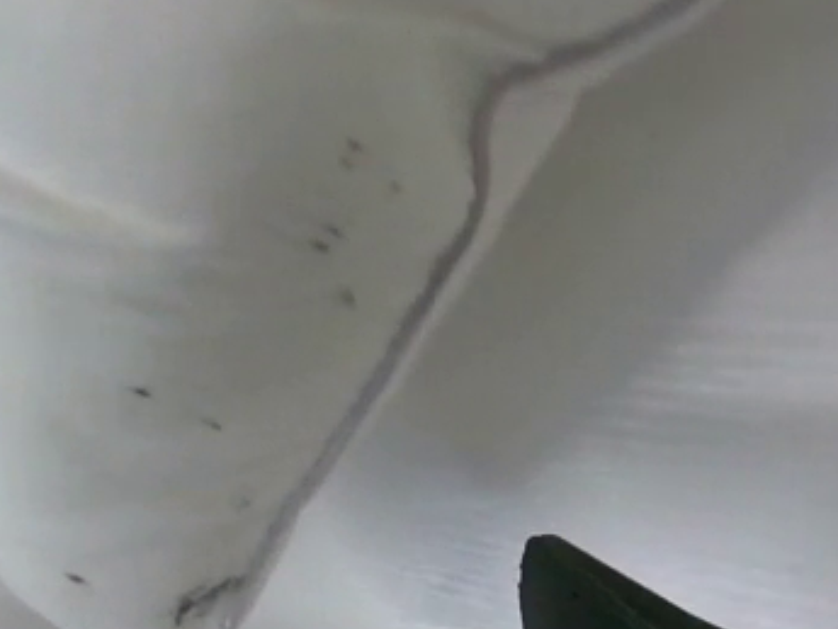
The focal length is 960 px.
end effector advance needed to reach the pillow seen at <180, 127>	4 centimeters
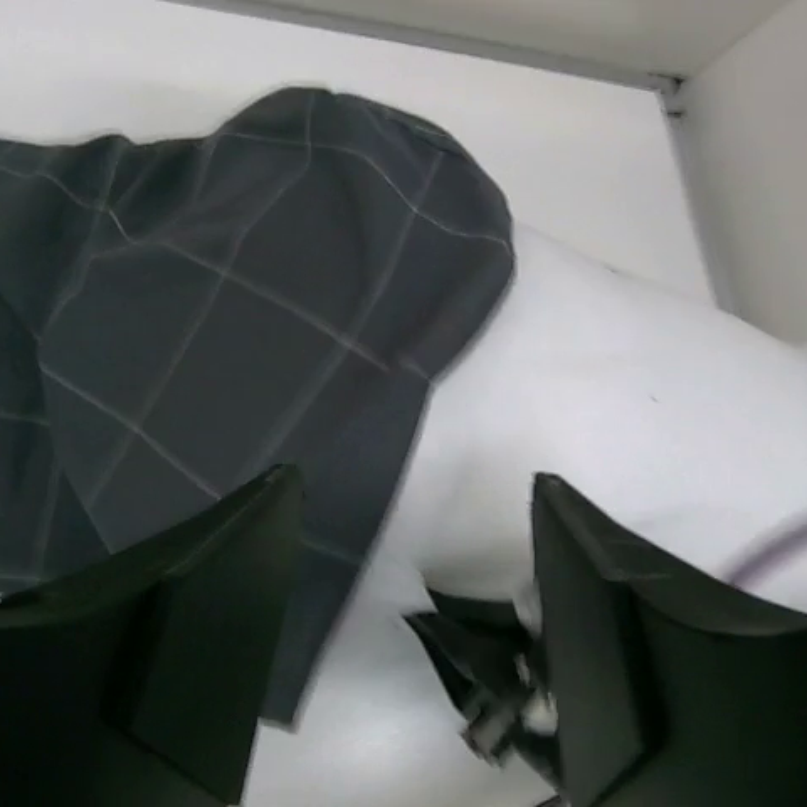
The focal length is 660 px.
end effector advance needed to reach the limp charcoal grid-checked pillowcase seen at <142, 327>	18 centimeters
